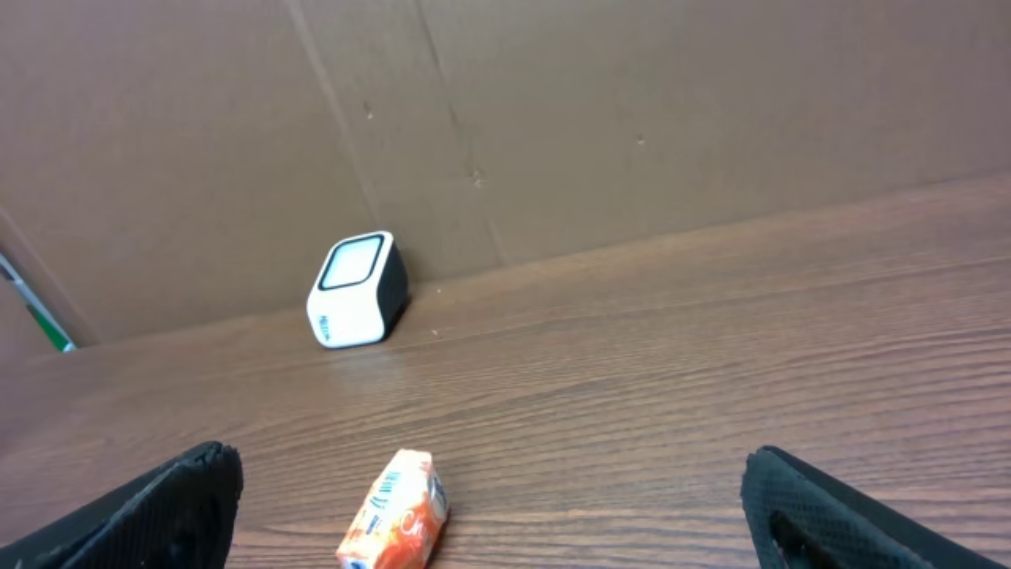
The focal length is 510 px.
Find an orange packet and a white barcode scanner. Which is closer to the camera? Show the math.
Orange packet: pixel (398, 522), depth: about 27.9 cm
White barcode scanner: pixel (356, 302), depth: about 55.5 cm
Comparison: 27.9 < 55.5
Answer: orange packet
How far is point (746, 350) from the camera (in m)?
0.385
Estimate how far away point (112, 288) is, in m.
0.823
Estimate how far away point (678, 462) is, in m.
0.313
